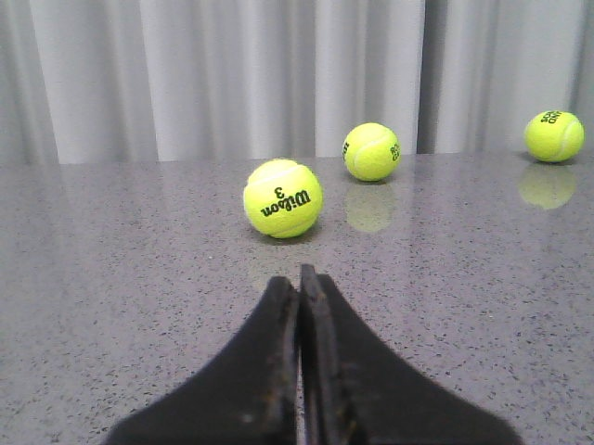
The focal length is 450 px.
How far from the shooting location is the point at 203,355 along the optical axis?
25.3cm

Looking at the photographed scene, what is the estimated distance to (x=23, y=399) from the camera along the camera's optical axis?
0.744ft

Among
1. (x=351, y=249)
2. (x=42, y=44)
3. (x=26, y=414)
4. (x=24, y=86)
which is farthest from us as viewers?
(x=24, y=86)

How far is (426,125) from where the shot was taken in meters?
0.676

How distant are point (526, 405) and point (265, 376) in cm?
19.4

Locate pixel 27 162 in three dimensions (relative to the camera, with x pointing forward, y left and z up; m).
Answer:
(0.687, 0.405, 0.059)

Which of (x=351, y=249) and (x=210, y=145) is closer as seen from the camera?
(x=351, y=249)

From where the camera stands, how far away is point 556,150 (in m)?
0.567

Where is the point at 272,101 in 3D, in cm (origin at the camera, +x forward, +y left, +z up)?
(64.5, 3.6, 14.2)

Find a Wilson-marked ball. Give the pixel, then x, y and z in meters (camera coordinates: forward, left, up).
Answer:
[284,197], at (0.365, 0.011, 0.003)

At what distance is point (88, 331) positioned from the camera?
0.914ft

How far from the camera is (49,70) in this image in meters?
0.615

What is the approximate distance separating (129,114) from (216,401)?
669mm

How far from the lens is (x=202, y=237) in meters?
0.404

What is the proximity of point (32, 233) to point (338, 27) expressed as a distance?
1.434 ft

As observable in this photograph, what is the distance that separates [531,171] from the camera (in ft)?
1.855

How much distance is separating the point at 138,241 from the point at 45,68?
35.8cm

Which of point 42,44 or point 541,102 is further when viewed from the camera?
point 541,102
